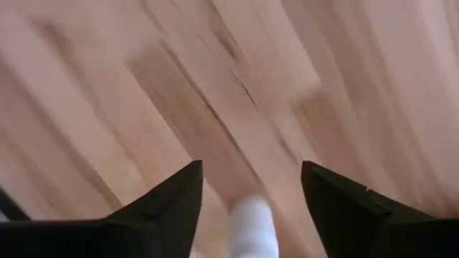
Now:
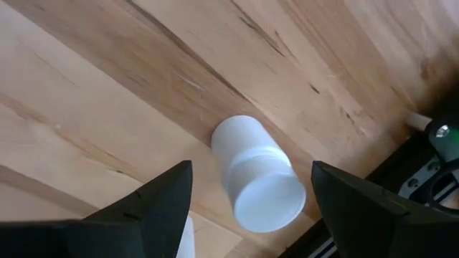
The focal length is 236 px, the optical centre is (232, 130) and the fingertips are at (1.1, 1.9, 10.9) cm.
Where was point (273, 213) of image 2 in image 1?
out of view
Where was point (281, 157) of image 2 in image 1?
[274, 246]
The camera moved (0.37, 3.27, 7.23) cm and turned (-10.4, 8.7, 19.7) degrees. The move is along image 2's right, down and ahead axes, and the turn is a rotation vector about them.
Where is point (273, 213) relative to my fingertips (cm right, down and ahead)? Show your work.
Same point in image 1: out of view, so can't triangulate
Depth by eye ≈ 11.1 cm
Right of the camera = (x - centre x) * depth / focal length = (273 - 232) * 11.1 / 236 = 1.9 cm
Down from the camera = (y - centre y) * depth / focal length = (213 - 130) * 11.1 / 236 = 3.9 cm
Offset = (right, down, depth) - fingertips = (1.9, 3.9, 11.1) - (1.1, 1.9, 10.9) = (0.8, 2.0, 0.2) cm
Would the fingertips close on that exact spot? no
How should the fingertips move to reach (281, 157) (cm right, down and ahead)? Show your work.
Same point in image 1: (274, 246)
Lens distortion: small, but there's too little parallax to triangulate reliably
Depth by eye ≈ 12.2 cm
Right of the camera = (x - centre x) * depth / focal length = (281 - 232) * 12.2 / 236 = 2.5 cm
Down from the camera = (y - centre y) * depth / focal length = (157 - 130) * 12.2 / 236 = 1.4 cm
Offset = (right, down, depth) - fingertips = (2.5, 1.4, 12.2) - (1.1, 1.9, 10.9) = (1.4, -0.5, 1.3) cm
Would the fingertips close on that exact spot? maybe
